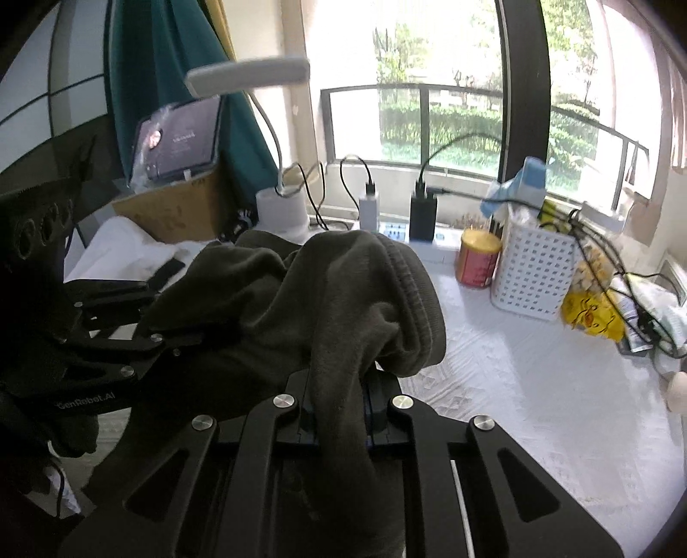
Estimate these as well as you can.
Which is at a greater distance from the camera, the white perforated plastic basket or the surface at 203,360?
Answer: white perforated plastic basket
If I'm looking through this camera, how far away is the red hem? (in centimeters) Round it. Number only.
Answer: not visible
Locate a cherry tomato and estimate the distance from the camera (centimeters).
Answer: cherry tomato not found
